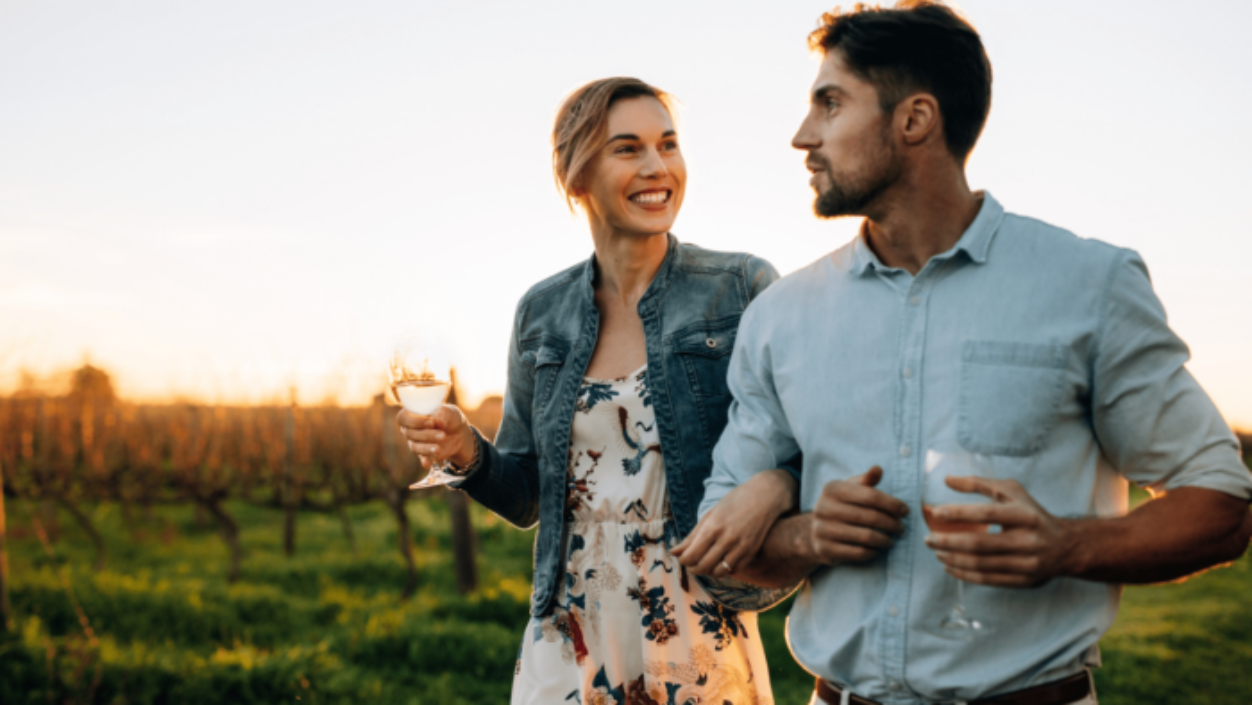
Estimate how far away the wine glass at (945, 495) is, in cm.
123.4
